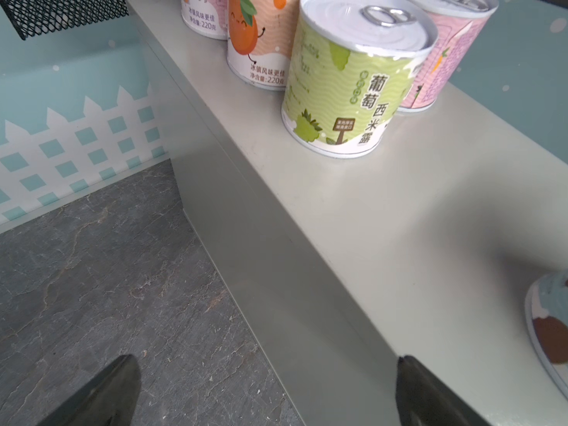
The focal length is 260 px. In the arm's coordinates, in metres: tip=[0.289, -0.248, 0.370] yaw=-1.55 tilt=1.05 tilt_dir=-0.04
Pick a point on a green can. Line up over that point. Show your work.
Green can: at (351, 87)
Spot straight below the gripper: (239, 398)
Gap right in the image ≈ 0.045 m
Gap up in the image ≈ 0.120 m
Image right, in the arm's axes = (cos(yaw), sin(yaw)) = (cos(-1.55), sin(-1.55)) = (0.021, -1.000)
Image up, in the arm's axes = (-sin(yaw), cos(yaw)) = (1.000, 0.021)
Move = gap right × image right + gap up × image up = 0.045 × (0.021, -1.000) + 0.120 × (1.000, 0.021) = (0.121, -0.042) m
Goal = tip + move = (0.289, -0.248) + (0.121, -0.042) = (0.410, -0.290) m
Distance to move = √(0.121² + (-0.042)²) = 0.128 m
Lined up before moving (within 0.02 m)? 0.128 ≥ 0.02, so no
